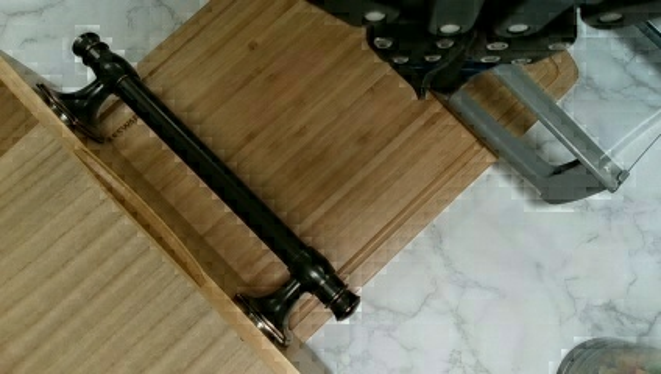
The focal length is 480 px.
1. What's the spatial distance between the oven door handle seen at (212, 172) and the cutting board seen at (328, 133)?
Around 114 mm.
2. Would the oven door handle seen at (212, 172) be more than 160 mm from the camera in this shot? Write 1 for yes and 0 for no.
1
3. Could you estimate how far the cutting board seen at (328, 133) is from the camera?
About 437 mm.
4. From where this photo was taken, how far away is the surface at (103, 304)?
Around 415 mm.
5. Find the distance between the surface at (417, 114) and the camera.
I'd estimate 436 mm.
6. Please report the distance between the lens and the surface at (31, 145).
Maybe 436 mm.
